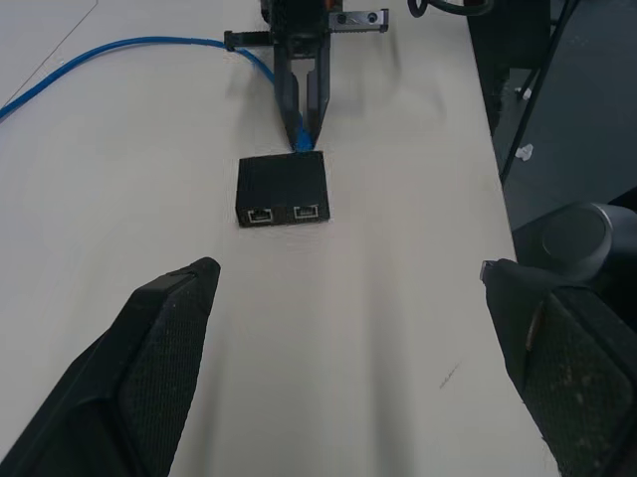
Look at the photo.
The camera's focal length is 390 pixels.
The spot at (556, 238) has a depth from the camera of 0.390m.
Taking the spot at (545, 304) as the reference, the spot at (342, 278) is farther away by 0.149m.
The camera sees the spot at (126, 44) at a depth of 0.343m.
The spot at (394, 317) and the spot at (342, 278) sit about 0.035m from each other.
The spot at (227, 209) lies at a distance from the spot at (126, 44) of about 0.217m.
